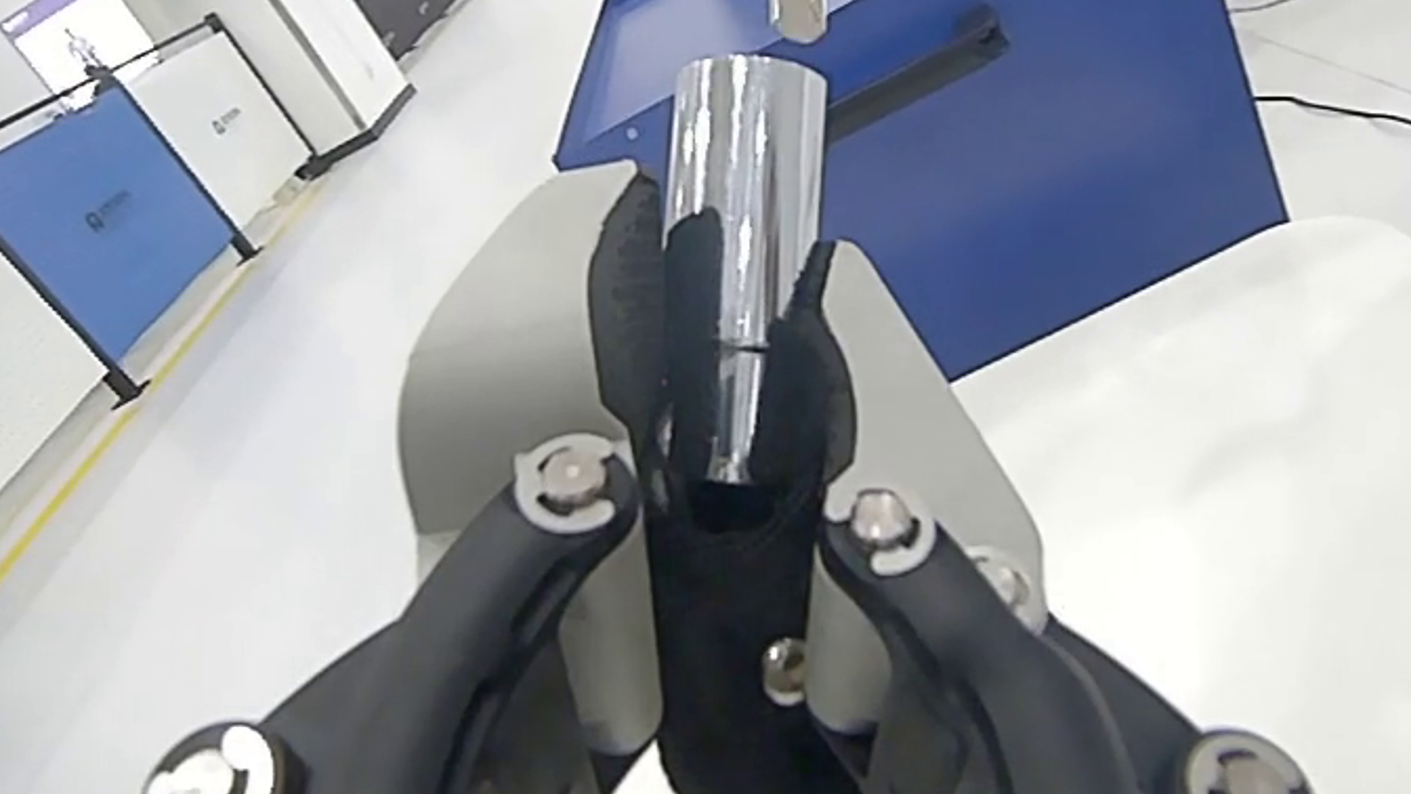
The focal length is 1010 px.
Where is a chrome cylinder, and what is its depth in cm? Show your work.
Pixel: (744, 162)
Edge pixels: (670, 266), (800, 273)
Size in pixels = √((800 - 670)² + (273 - 266)²) = 130 px
Real size ≈ 1.6 cm
Distance = focal length · real size / size in pixels = 1010 · 1.6 / 130 = 12.4 cm
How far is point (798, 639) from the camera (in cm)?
10.7
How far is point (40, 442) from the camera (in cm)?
349.2
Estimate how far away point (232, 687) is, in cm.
184.4
